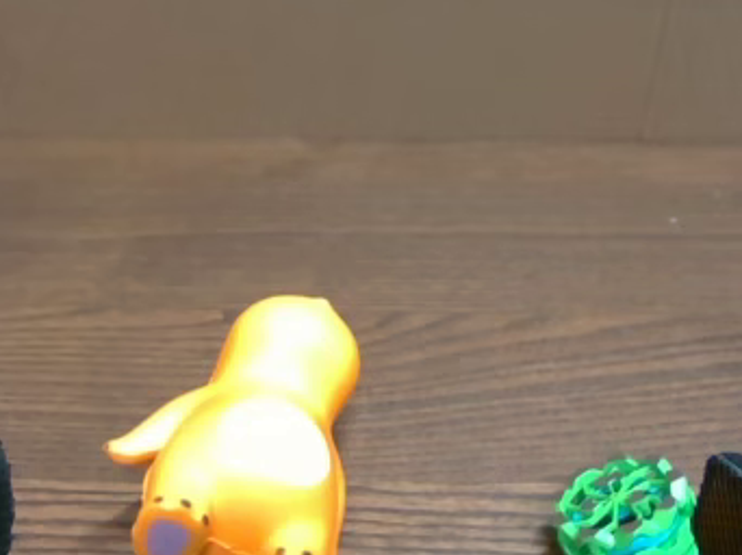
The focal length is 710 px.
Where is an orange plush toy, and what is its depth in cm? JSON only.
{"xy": [237, 527], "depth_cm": 20.9}
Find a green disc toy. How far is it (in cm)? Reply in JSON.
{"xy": [628, 504], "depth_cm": 24.7}
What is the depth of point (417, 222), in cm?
48.8
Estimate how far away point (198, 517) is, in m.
0.20
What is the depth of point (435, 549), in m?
0.27
